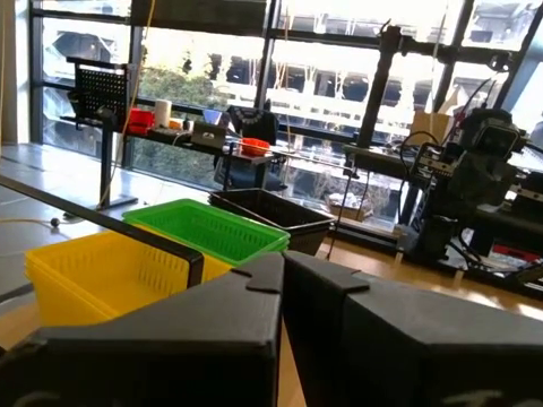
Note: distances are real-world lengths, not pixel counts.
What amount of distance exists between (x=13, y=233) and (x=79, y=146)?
2038mm

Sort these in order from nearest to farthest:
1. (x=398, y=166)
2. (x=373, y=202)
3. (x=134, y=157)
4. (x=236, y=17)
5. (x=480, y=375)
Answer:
(x=480, y=375) → (x=398, y=166) → (x=373, y=202) → (x=236, y=17) → (x=134, y=157)

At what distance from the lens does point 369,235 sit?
2.708 ft

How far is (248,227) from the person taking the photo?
1.473 ft

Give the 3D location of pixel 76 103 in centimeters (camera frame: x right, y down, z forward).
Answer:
(-148.0, -75.9, 266.1)

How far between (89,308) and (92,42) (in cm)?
412.3

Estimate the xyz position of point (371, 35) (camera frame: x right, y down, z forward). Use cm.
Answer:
(73.5, -124.5, 277.4)

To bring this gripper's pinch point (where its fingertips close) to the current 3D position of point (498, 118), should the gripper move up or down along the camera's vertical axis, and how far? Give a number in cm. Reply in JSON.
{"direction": "up", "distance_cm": 15.7}

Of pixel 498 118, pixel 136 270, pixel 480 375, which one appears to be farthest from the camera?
pixel 498 118

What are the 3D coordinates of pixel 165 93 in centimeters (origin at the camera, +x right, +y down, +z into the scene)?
(-101.2, -105.0, 342.4)

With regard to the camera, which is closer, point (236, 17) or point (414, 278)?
point (414, 278)

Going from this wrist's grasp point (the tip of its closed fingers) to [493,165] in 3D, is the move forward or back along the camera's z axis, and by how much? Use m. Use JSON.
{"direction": "forward", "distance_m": 0.443}

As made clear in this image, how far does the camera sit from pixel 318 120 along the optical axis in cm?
311.4

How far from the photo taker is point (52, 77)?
3.808 metres

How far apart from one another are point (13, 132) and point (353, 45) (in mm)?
3551

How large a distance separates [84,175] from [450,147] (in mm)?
3312

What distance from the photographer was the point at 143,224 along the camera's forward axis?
1.300 feet

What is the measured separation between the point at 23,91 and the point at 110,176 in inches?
70.67

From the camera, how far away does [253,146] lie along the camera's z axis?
2339 millimetres

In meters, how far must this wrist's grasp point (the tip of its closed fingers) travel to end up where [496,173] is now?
0.544

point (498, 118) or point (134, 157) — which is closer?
point (498, 118)

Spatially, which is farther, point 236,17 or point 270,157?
point 236,17

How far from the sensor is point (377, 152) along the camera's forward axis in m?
1.264

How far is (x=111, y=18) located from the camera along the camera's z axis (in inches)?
136.61

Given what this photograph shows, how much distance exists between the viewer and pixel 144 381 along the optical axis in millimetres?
35

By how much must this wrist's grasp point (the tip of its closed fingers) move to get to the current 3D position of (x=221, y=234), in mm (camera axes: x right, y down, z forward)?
(-67, 20, 357)

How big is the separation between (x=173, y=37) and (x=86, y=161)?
158.4cm
